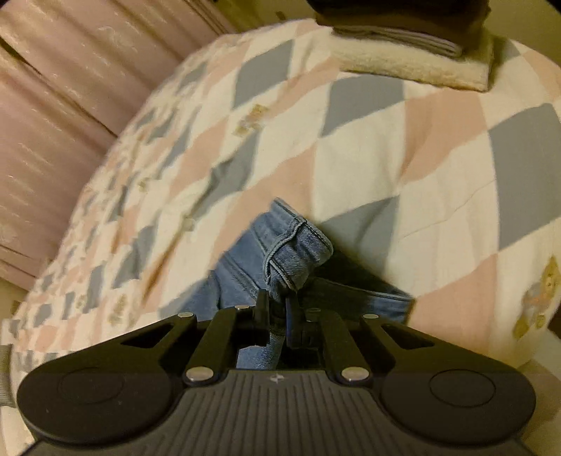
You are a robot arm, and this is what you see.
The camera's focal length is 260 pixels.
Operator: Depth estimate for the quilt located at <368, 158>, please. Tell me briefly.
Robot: It's 293 millimeters away.
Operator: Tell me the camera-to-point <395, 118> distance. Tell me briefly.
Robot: 293 millimeters from the camera.
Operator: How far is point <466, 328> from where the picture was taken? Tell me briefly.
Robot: I'd say 163 millimeters.
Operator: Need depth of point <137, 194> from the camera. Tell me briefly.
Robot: The depth is 622 millimeters.
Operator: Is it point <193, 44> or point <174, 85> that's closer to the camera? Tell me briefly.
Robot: Point <174, 85>, I think.
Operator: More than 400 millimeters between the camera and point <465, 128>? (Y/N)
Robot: N
